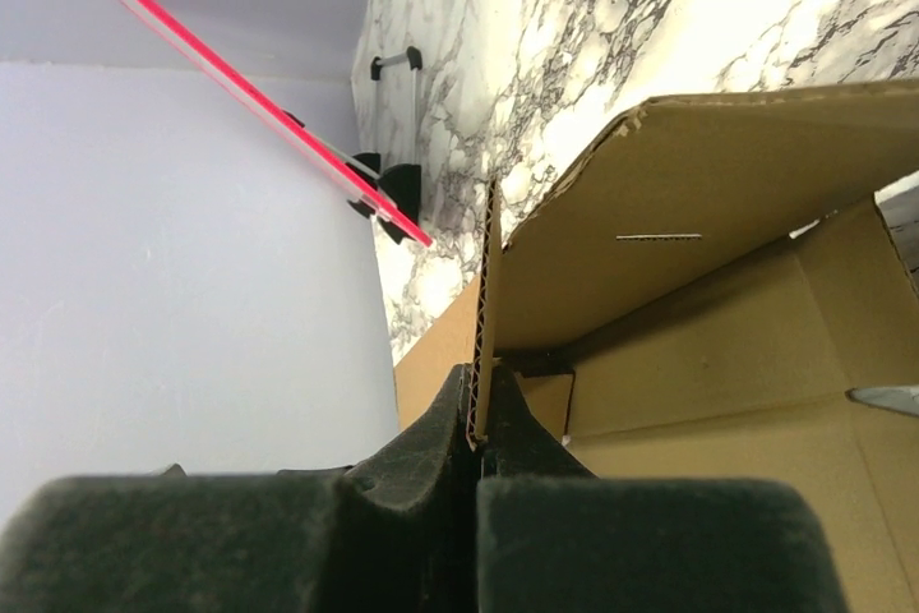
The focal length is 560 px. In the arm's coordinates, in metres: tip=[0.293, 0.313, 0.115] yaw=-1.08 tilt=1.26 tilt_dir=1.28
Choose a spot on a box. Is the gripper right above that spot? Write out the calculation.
Box: pixel (730, 345)
Spot straight below the gripper: (744, 348)
Gap right in the picture ≈ -0.006 m
Gap up in the picture ≈ 0.000 m
Picture right, in the arm's axes = (cos(yaw), sin(yaw)) = (cos(-1.08), sin(-1.08)) = (0.471, -0.882)
Picture up, in the arm's axes = (-sin(yaw), cos(yaw)) = (0.882, 0.471)
Move = gap right × picture right + gap up × picture up = -0.006 × (0.471, -0.882) + 0.000 × (0.882, 0.471) = (-0.003, 0.005) m
Target = tip + move = (0.293, 0.313) + (-0.003, 0.005) = (0.290, 0.318) m
Distance to move = √((-0.003)² + 0.005²) = 0.006 m
Lined up (within 0.02 m)? 0.006 < 0.02, so yes
